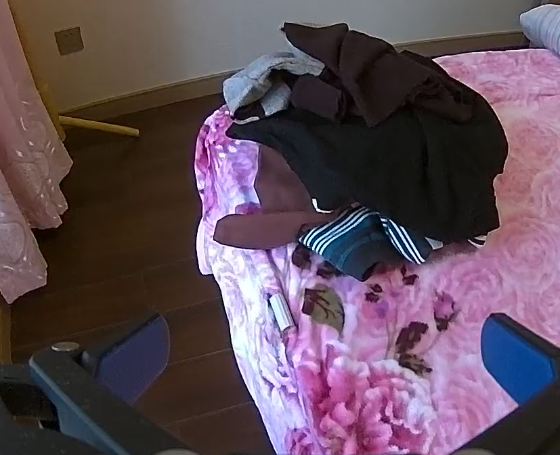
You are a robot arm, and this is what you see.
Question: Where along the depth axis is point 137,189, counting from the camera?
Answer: 1.622 m

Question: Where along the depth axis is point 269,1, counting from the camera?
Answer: 1.554 m

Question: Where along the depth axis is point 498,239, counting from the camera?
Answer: 0.661 m

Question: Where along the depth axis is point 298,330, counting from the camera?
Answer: 0.571 m

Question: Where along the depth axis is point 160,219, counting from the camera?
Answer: 1.538 m

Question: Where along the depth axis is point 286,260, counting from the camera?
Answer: 0.625 m

